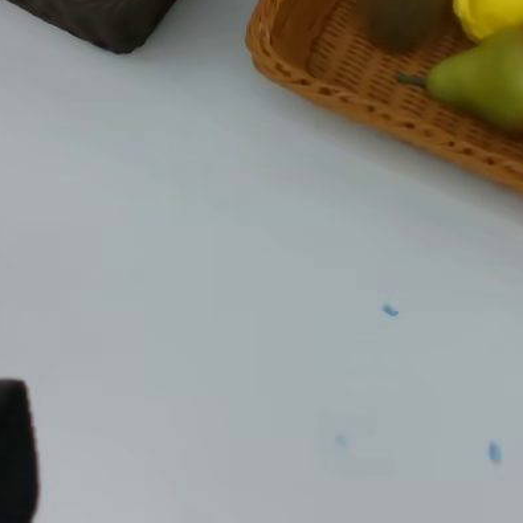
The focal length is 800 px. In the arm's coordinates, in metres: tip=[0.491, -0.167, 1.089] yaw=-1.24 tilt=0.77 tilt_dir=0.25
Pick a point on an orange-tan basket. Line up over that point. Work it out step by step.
Orange-tan basket: pixel (287, 32)
Spot straight below the gripper: (271, 495)
Offset right in the image: about 0.007 m
Offset up in the image: about 0.283 m
Image right, in the arm's axes = (cos(yaw), sin(yaw)) = (cos(-1.24), sin(-1.24)) = (0.325, -0.946)
Image up, in the arm's axes = (-sin(yaw), cos(yaw)) = (0.946, 0.325)
Move = offset right * image right + offset up * image up = 0.007 * (0.325, -0.946) + 0.283 * (0.946, 0.325) = (0.270, 0.085) m
Target = tip + move = (0.491, -0.167) + (0.270, 0.085) = (0.761, -0.082) m
Length of the move = sqrt(0.270^2 + 0.085^2) = 0.283 m
Lined up to begin with (within 0.02 m)? 0.283 >= 0.02, so no
